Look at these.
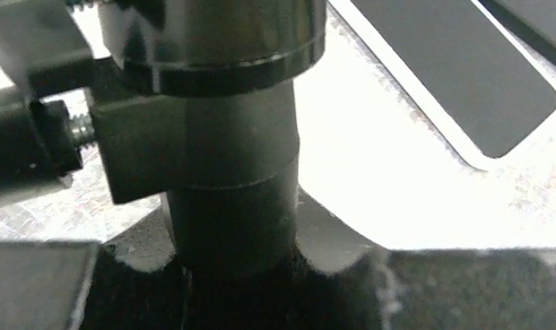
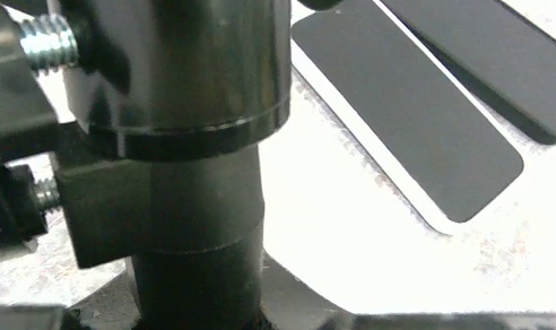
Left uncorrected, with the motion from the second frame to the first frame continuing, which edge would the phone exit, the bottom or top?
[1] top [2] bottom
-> [1]
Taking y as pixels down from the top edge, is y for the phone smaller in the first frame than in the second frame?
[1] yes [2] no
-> [1]
